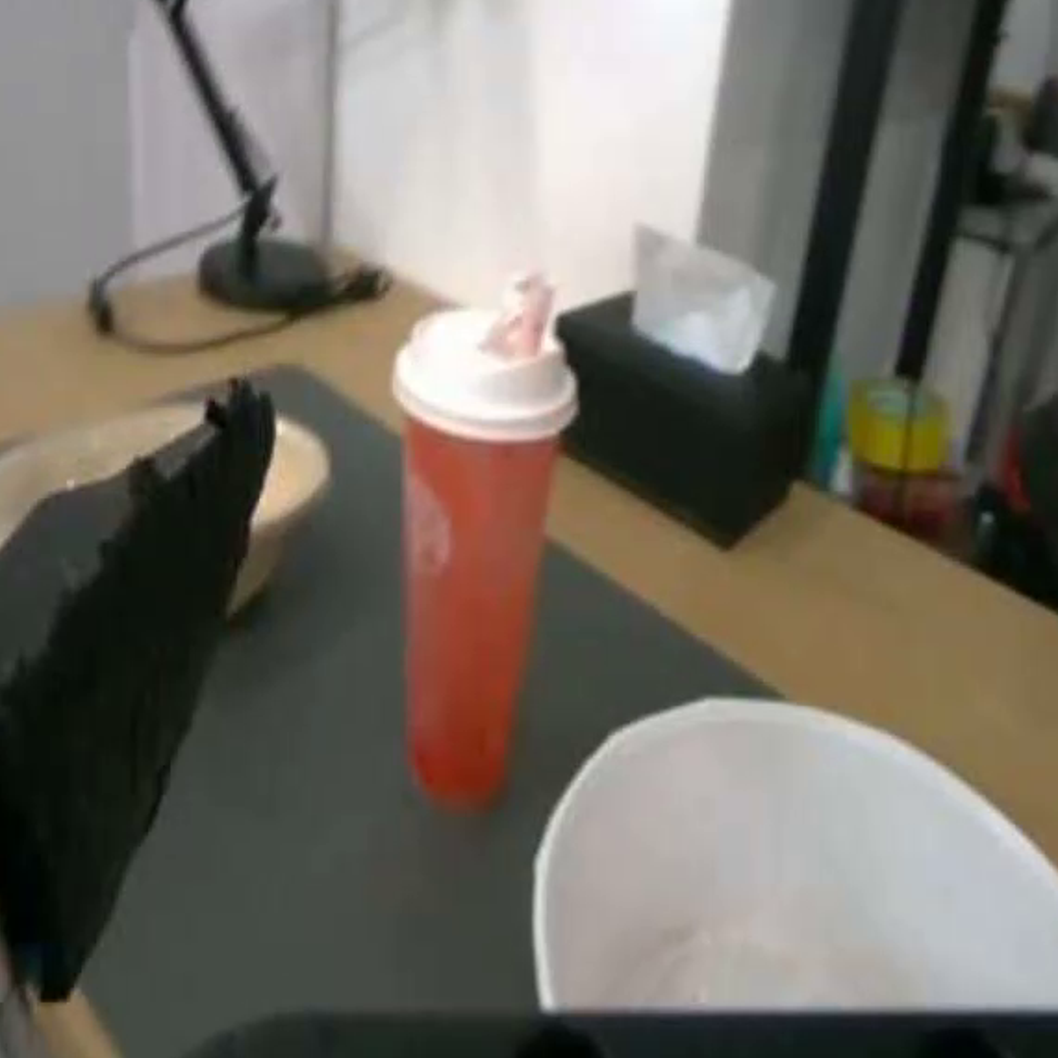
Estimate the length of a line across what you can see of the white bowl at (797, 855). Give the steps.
Real size: about 21.3 cm
Opposite edges: (538, 854), (1044, 856)
Size in the image = sqrt((1044 - 538)^2 + (856 - 854)^2) = 506 px
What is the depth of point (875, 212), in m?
1.143
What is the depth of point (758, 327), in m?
0.763
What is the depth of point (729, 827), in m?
0.434
